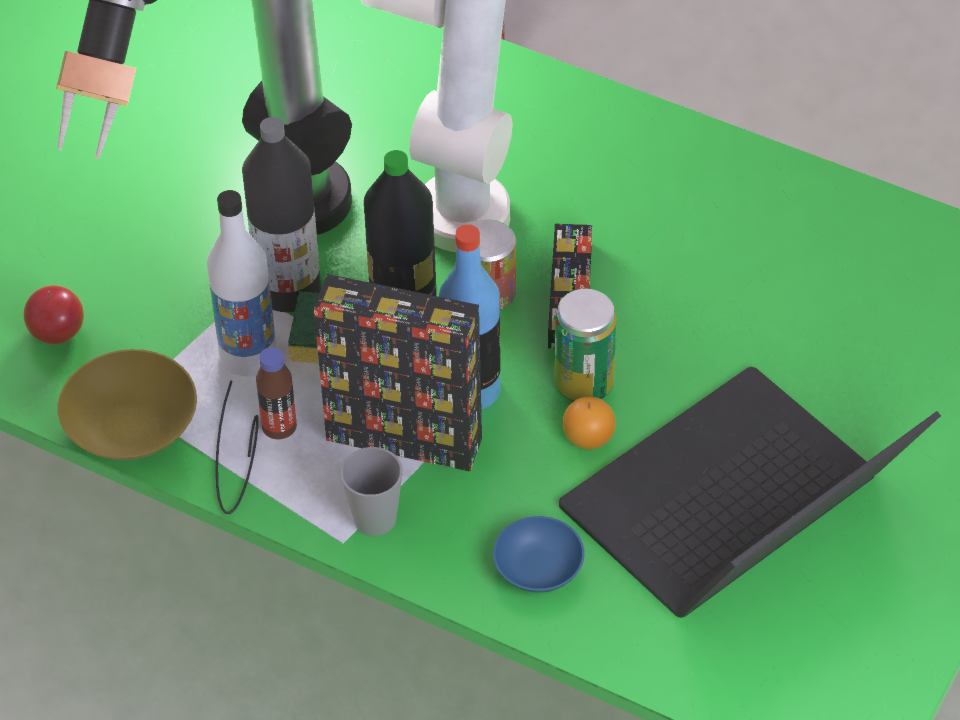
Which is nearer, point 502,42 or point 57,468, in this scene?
point 502,42

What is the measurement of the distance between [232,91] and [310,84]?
38.3 cm

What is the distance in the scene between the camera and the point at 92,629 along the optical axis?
4.378 m

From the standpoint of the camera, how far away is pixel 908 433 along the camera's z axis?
3338 mm

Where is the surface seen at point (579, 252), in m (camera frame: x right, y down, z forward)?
(0.133, -0.144, 3.749)

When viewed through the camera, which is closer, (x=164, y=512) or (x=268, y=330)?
(x=268, y=330)

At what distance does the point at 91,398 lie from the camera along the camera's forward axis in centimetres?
363.1

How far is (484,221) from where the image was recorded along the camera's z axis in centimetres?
369.1

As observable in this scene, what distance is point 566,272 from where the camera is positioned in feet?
12.227

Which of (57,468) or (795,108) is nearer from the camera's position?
(57,468)

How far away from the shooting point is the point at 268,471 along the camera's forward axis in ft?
11.707

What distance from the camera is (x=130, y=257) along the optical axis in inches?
149.87

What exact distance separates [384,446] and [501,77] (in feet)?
2.287

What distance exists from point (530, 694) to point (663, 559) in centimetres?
88.5

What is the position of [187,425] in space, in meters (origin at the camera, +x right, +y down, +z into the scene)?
(-0.372, 0.083, 3.561)

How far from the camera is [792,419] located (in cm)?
359.7

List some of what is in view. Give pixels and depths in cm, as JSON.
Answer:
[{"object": "cup", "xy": [372, 488], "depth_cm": 351.5}]

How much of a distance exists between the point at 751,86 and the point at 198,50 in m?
1.390
